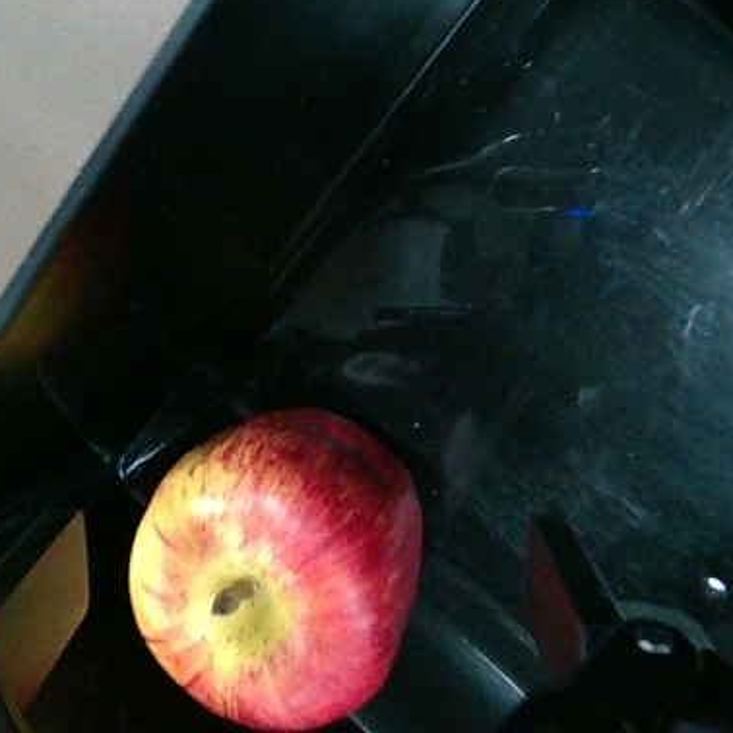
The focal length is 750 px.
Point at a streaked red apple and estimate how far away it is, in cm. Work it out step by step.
Location: (276, 567)
Opposite edges: (139, 522), (412, 610)
Apparent size = sqrt((412 - 139)^2 + (610 - 522)^2) = 287 px
True size ≈ 6.7 cm
Distance from the camera = focal length * true size / apparent size = 750 * 6.7 / 287 = 17.5 cm
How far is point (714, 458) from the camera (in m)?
0.19
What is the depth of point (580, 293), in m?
0.20
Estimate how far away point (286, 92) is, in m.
0.16
